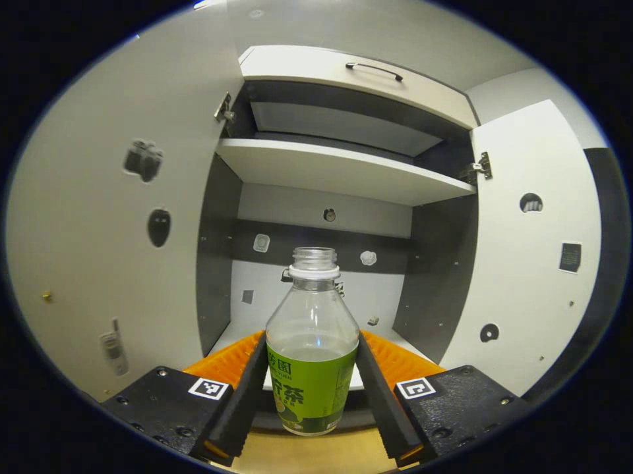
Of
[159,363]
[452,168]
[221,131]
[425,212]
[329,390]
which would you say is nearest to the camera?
[329,390]

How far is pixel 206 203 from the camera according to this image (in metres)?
0.291

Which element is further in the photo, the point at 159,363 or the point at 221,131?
the point at 221,131

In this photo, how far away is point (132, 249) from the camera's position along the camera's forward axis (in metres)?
0.116

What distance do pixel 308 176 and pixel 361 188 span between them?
130mm

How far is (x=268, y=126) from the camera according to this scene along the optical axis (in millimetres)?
475

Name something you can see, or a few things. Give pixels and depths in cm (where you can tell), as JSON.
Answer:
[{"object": "handle", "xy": [373, 68]}, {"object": "white cabinet", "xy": [347, 172], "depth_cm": 36.8}, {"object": "clear bottle", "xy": [312, 355]}]

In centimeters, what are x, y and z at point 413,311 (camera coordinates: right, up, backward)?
(25.7, -22.2, -48.0)

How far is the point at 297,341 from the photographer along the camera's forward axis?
101 mm

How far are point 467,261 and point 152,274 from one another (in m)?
0.479

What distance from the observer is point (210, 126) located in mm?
205

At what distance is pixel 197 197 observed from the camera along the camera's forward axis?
226 mm

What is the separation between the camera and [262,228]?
1.662 feet

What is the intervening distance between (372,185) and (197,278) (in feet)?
1.284

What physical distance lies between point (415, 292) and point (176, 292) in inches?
20.71

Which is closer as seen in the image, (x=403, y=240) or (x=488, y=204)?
(x=488, y=204)

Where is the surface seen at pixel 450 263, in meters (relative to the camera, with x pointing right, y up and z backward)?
(0.286, -0.062, -0.384)

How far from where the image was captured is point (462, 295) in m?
0.322
